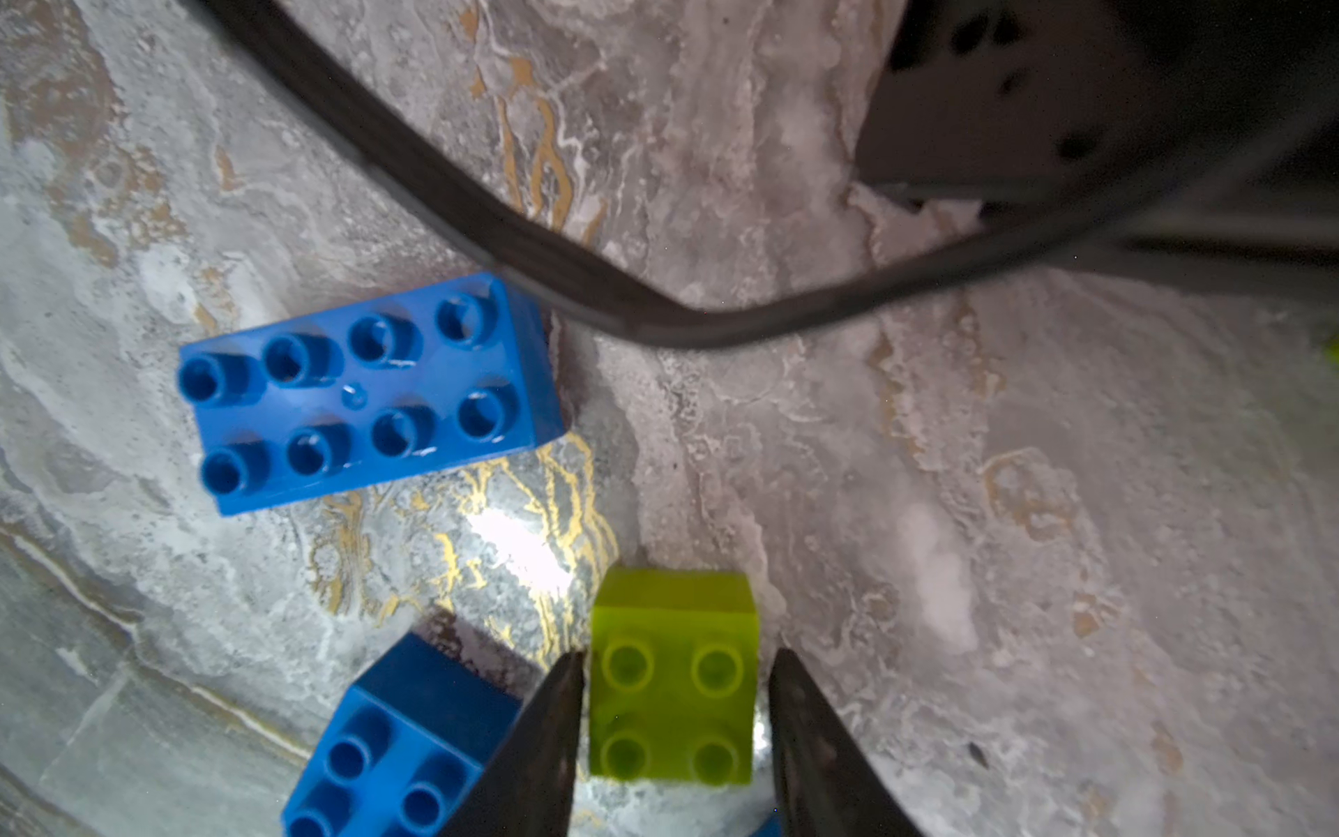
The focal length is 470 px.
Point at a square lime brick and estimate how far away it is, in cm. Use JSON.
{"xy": [671, 623], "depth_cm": 8.4}
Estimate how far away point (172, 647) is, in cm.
11.2
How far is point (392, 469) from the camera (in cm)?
8.8
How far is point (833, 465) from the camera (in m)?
0.104
